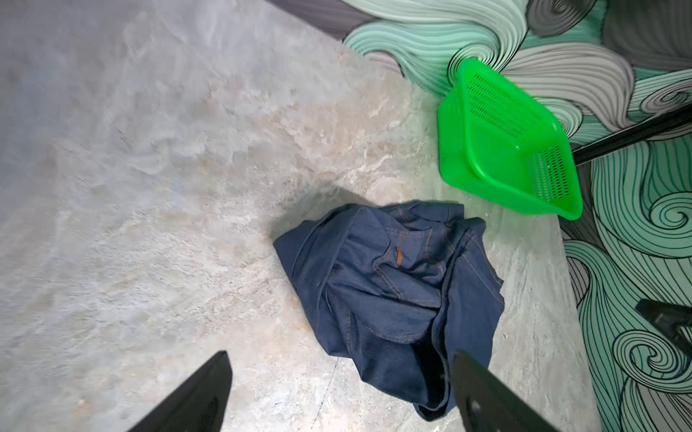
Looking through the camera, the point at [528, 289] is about 55.0 centimeters away.
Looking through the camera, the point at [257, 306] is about 30.1 centimeters away.
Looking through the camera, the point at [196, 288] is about 27.8 centimeters away.
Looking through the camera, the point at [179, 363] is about 25.5 centimeters away.
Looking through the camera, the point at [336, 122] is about 42.6 centimeters away.
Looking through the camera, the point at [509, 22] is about 45.4 centimeters away.
